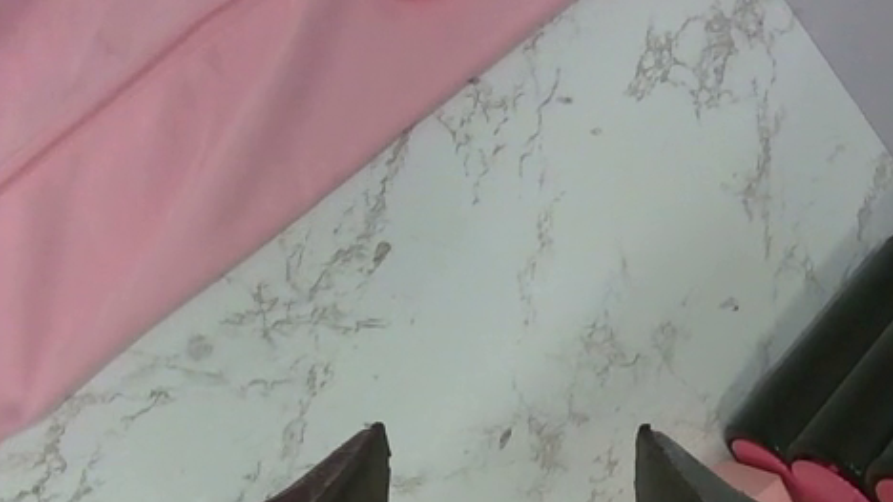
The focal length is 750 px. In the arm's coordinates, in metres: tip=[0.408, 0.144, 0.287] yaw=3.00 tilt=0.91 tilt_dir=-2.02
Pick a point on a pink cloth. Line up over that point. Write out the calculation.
Pink cloth: pixel (155, 67)
Spot straight below the gripper: (331, 379)
Offset right in the picture ≈ -0.085 m
Offset up in the picture ≈ 0.156 m
Picture right, in the arm's axes = (cos(yaw), sin(yaw)) = (cos(3.00), sin(3.00)) = (-0.990, 0.141)
Picture up, in the arm's axes = (-sin(yaw), cos(yaw)) = (-0.141, -0.990)
Move = offset right * picture right + offset up * picture up = -0.085 * (-0.990, 0.141) + 0.156 * (-0.141, -0.990) = (0.062, -0.166) m
Goal = tip + move = (0.408, 0.144) + (0.062, -0.166) = (0.470, -0.022) m
Distance to move = sqrt(0.062^2 + (-0.166)^2) = 0.177 m
Lined up to begin with (within 0.02 m)? 0.177 >= 0.02, so no
